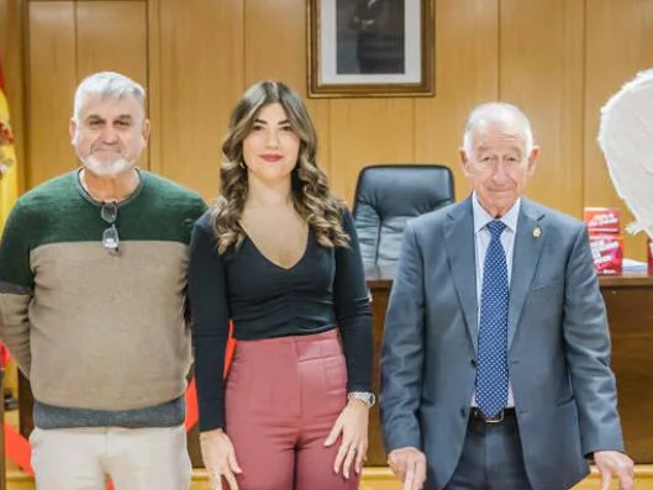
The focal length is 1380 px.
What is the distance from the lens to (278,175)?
111 inches

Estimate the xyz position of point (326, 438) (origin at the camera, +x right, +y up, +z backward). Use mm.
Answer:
(0, -402, -2839)

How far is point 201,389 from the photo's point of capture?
112 inches

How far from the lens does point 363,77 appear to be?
771cm

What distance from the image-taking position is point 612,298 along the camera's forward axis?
5.40 metres

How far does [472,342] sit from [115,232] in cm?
79

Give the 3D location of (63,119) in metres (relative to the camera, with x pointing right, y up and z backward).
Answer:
(-1.47, 0.70, -7.76)

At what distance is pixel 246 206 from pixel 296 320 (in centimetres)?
26

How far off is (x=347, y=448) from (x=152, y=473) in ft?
1.57

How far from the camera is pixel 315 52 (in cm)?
768

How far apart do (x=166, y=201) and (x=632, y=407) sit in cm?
296

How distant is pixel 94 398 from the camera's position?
9.68ft

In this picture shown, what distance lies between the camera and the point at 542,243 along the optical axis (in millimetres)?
2834

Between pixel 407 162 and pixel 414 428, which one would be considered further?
pixel 407 162

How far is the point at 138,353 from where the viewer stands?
2.95 meters

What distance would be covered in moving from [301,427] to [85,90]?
32.9 inches

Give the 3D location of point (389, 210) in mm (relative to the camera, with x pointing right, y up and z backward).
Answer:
(282, 153, -6169)

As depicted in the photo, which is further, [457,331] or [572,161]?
[572,161]

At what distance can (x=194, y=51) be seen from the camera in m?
7.73

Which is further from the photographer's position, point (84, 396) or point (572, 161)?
point (572, 161)

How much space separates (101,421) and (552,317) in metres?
0.99
